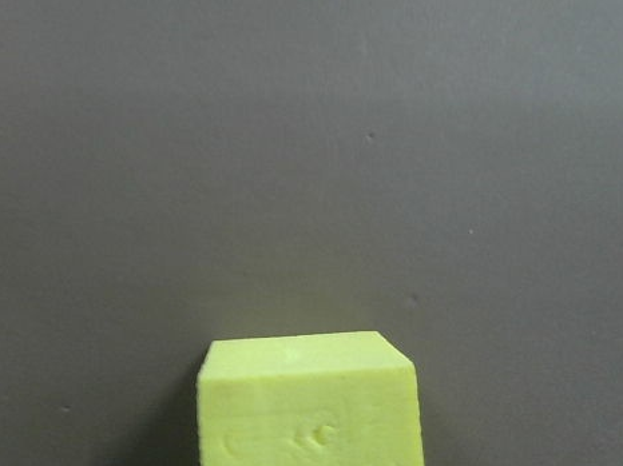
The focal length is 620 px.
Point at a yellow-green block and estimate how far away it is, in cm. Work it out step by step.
Position in the image: (305, 401)
Endpoints: (198, 399), (416, 399)
Span in the image = 416 - 198 = 218 px
True span ≈ 6.1 cm
Distance = focal length * true span / span in the image = 620 * 6.1 / 218 = 17.3 cm
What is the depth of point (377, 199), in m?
0.241
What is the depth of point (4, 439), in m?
0.228
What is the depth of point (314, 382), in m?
0.174
